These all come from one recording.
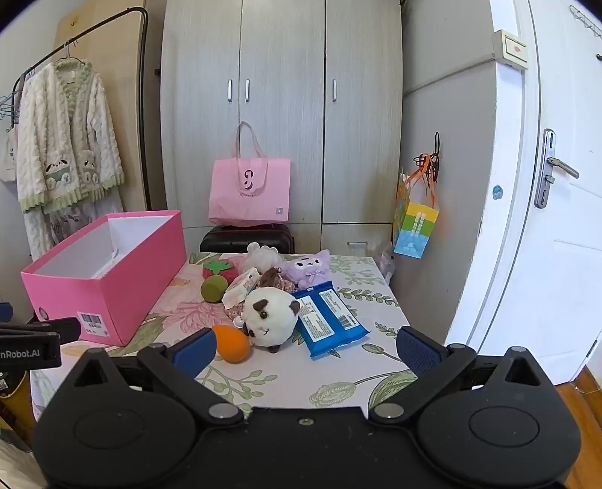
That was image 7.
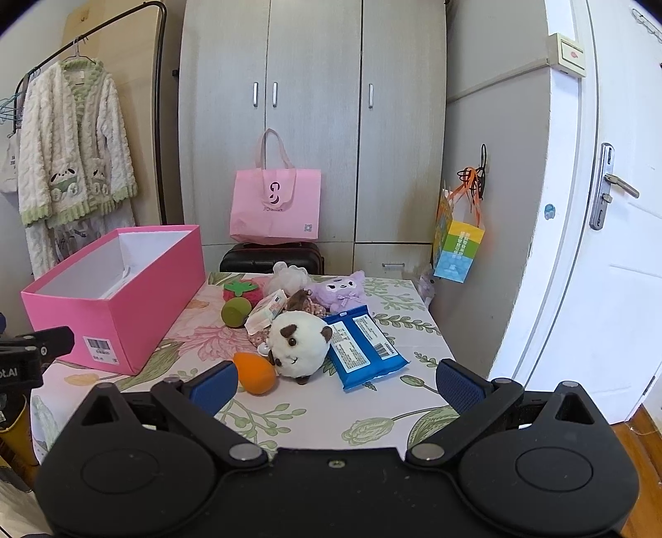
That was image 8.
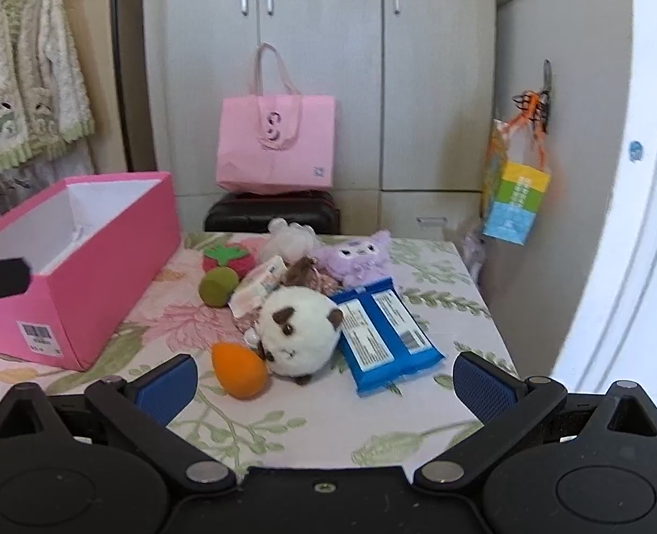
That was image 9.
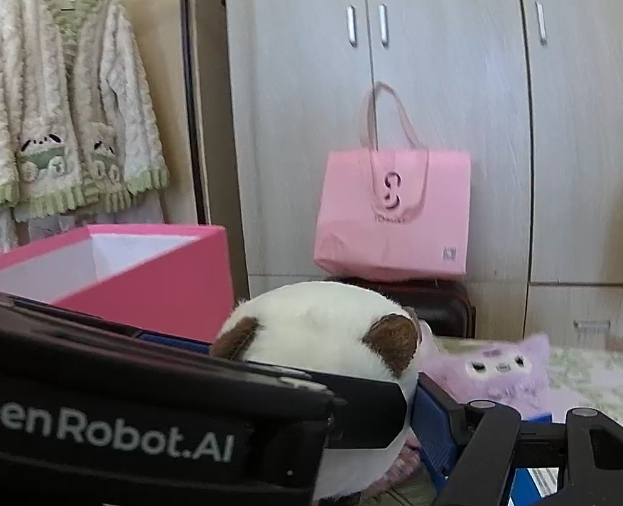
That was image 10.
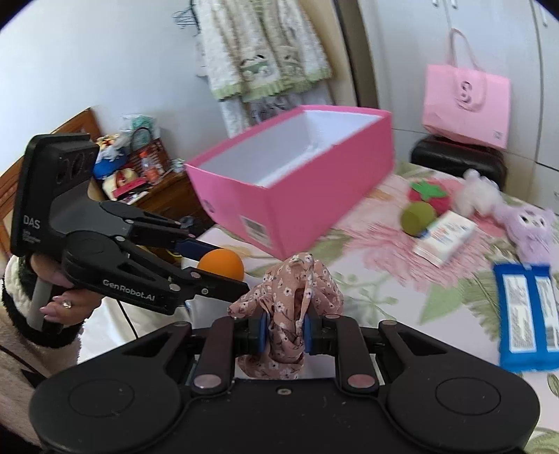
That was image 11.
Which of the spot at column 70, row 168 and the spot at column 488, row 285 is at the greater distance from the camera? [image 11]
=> spot at column 488, row 285
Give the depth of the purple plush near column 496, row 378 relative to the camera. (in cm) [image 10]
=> 28.6
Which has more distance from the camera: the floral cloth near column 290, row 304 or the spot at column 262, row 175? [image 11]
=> spot at column 262, row 175
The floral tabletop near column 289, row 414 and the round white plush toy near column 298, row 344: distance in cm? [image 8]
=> 7.4
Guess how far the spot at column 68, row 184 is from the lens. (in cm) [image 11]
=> 13.9
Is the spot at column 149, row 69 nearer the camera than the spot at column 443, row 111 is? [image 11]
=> No.
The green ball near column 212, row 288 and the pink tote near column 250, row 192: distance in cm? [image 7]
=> 69.5
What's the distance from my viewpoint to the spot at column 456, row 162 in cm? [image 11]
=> 68.2
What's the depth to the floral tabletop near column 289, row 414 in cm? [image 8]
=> 29.8
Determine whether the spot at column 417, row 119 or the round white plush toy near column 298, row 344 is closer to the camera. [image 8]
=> round white plush toy near column 298, row 344
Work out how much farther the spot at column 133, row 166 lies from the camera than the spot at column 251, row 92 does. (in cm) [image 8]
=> 15.0
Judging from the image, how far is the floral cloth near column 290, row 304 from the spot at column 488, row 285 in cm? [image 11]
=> 24.3
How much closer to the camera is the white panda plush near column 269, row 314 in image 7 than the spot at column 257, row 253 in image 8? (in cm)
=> 73.9
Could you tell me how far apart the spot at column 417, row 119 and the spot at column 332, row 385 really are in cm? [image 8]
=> 108.6
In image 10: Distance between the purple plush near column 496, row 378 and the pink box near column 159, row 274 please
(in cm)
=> 26.0
